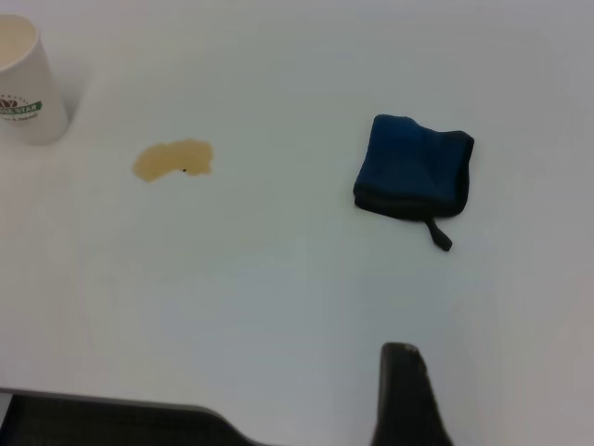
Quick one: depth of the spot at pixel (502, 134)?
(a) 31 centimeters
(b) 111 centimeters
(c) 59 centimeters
(c) 59 centimeters
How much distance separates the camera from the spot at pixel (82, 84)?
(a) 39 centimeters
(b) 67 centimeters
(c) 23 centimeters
(b) 67 centimeters
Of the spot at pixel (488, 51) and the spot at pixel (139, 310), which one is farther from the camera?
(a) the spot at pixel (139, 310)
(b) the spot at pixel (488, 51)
(b) the spot at pixel (488, 51)
